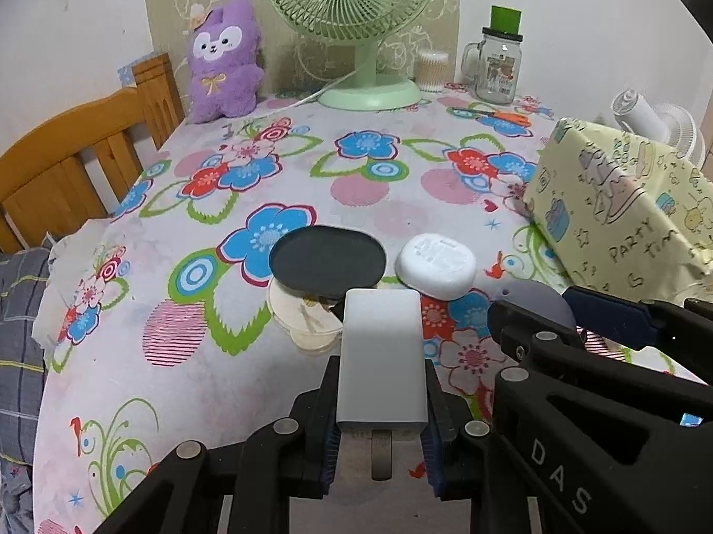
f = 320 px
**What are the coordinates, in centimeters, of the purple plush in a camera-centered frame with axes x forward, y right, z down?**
(39.1, -23.7, -32.0)

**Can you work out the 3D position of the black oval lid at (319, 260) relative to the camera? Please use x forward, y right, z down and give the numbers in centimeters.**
(19.6, -3.5, -1.4)

